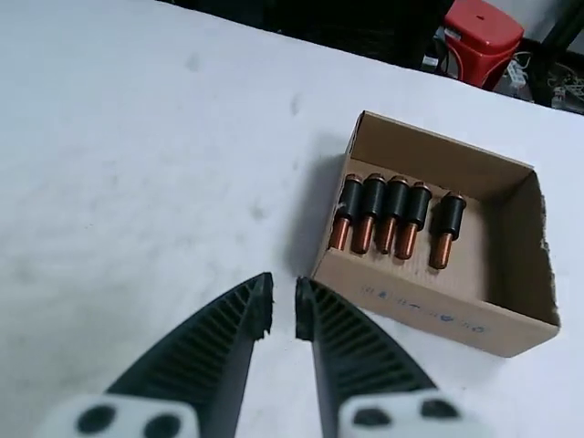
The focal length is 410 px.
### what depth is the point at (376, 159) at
362 mm

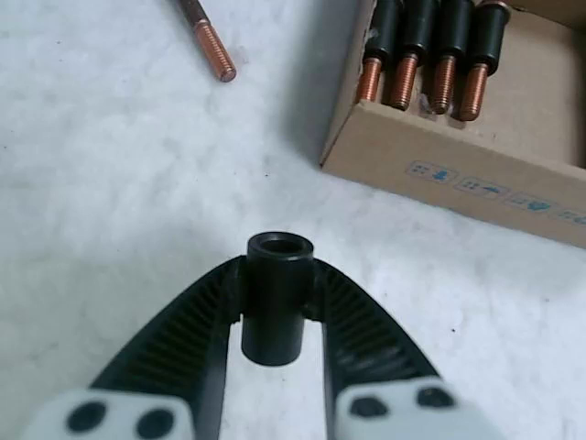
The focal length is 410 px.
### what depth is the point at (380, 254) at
181 mm

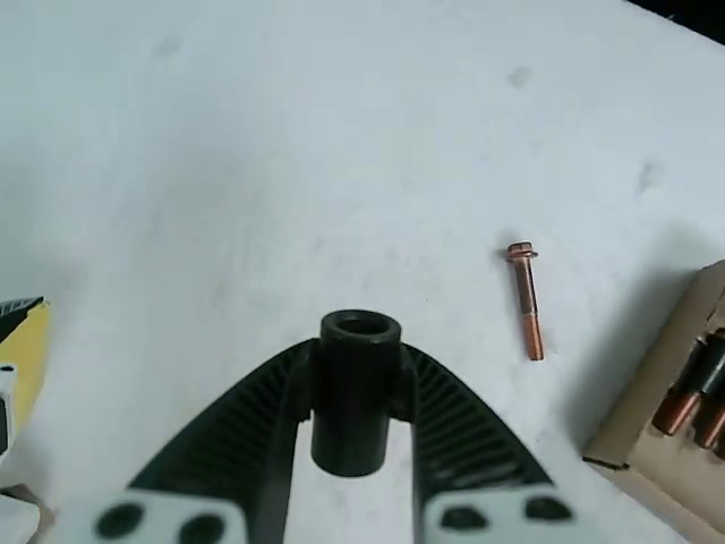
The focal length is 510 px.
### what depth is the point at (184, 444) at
90 mm

